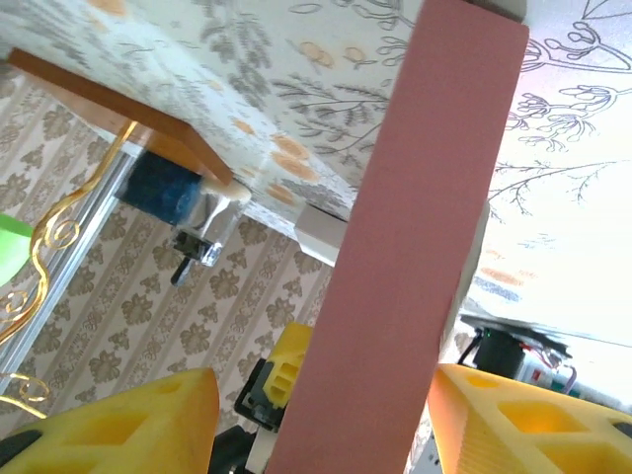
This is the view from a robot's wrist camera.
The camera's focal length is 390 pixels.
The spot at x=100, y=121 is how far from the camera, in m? 0.435 metres
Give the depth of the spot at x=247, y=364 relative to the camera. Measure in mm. 851 millimetres
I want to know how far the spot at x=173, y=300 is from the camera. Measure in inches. 33.4 inches
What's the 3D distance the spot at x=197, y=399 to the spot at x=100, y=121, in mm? 451 millimetres
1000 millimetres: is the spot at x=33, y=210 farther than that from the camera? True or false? False
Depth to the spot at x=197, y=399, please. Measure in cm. 7.9 centimetres
